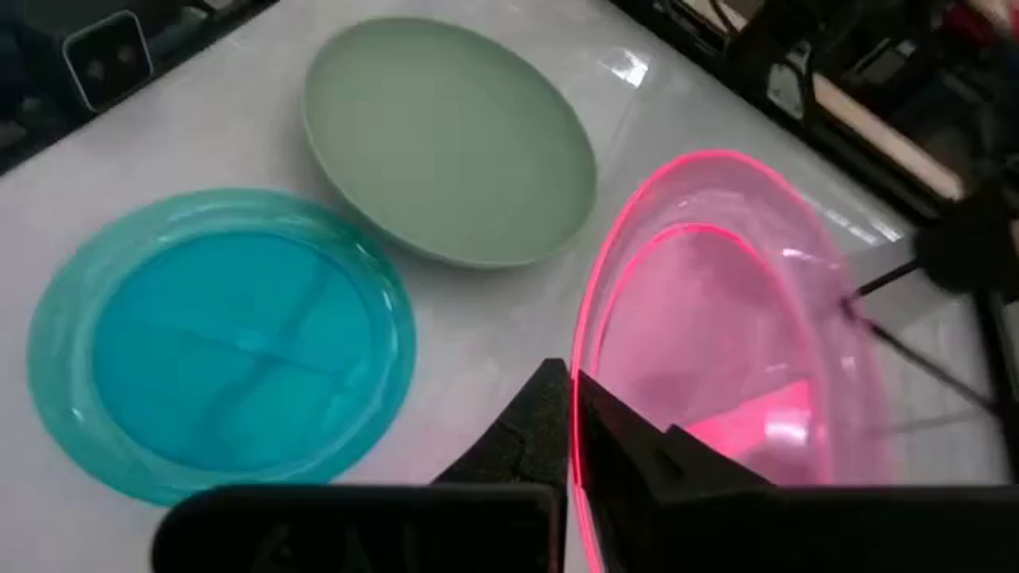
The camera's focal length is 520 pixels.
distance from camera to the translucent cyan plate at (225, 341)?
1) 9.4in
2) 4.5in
1
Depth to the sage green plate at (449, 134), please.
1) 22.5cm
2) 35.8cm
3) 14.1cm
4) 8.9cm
2
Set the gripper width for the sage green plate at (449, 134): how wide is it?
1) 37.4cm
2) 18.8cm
2
